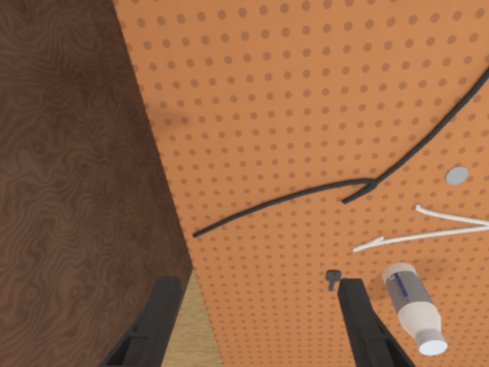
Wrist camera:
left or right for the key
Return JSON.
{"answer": "right"}
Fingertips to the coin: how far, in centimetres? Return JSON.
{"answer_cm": 31.2}
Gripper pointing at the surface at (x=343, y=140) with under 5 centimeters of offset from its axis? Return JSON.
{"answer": false}
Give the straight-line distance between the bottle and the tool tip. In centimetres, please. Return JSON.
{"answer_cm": 31.4}
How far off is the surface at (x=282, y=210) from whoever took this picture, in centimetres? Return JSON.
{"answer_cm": 36.3}
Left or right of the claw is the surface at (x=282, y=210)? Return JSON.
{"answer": "right"}
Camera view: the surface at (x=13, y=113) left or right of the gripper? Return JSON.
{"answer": "left"}
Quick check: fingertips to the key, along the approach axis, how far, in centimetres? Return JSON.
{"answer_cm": 21.0}
